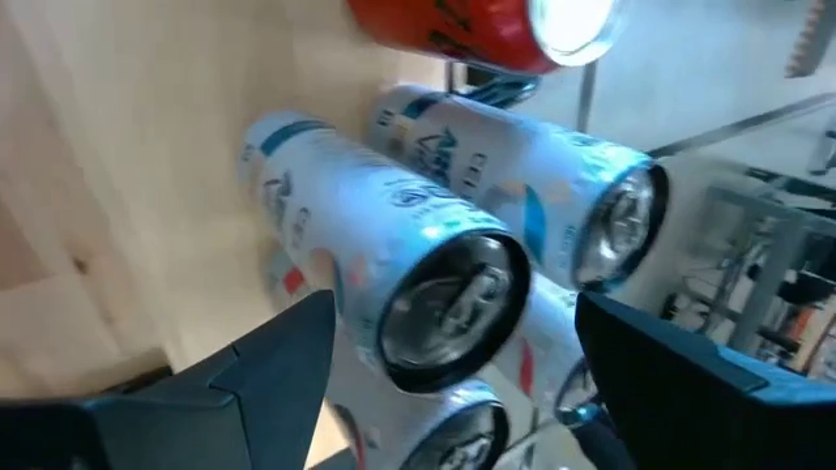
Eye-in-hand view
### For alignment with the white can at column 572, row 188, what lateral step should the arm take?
1.5 in to the right

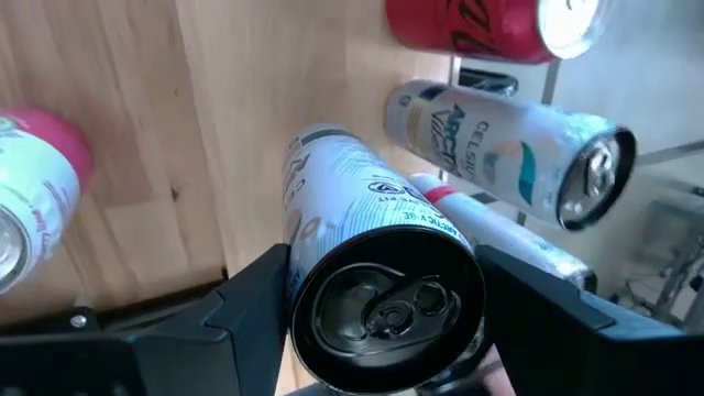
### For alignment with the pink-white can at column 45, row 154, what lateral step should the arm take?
6.6 in to the left

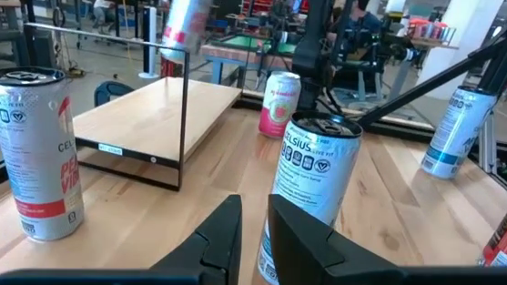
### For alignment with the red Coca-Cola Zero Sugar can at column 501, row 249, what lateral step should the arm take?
10.2 in to the right

